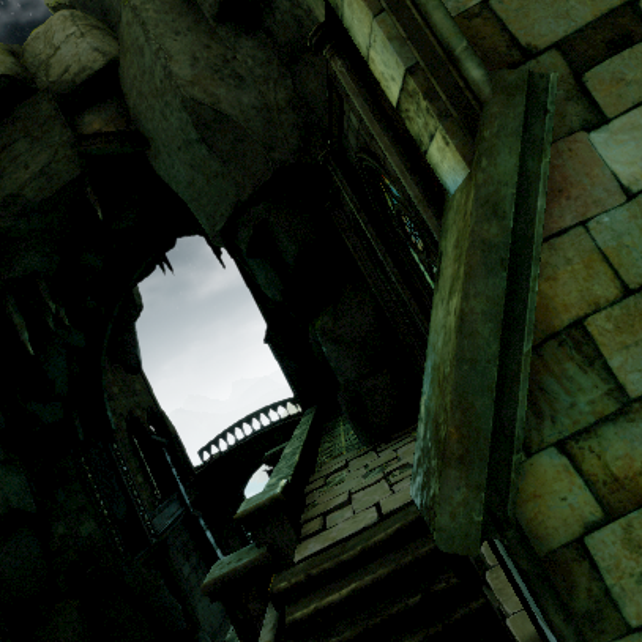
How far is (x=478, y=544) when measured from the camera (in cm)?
236

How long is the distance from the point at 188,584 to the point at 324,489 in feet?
58.7

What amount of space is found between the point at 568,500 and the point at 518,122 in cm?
178

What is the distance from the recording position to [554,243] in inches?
99.5

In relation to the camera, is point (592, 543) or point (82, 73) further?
point (82, 73)

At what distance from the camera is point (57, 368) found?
17.3m

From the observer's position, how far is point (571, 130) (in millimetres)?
2560

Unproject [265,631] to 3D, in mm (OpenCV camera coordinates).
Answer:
(-797, 4228, 7229)

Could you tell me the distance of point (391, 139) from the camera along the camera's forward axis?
213 inches

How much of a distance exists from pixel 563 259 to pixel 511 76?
0.93 m

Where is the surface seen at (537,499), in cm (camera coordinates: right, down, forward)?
(97, 80, 246)

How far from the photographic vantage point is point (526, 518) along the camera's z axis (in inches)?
96.5

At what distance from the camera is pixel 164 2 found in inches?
465

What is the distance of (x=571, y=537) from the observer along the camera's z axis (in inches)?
96.2

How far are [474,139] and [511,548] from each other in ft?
6.46

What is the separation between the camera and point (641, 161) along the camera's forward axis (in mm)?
2541

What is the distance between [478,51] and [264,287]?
12834 mm

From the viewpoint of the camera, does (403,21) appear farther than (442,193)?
No

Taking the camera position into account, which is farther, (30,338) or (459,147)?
(30,338)

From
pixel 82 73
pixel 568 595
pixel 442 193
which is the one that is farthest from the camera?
pixel 82 73

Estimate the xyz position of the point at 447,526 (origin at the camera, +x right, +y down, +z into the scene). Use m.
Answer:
(0.55, 0.90, 2.37)

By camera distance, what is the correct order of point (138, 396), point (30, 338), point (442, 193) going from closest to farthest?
point (442, 193) → point (30, 338) → point (138, 396)

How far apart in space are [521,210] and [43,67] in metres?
15.8
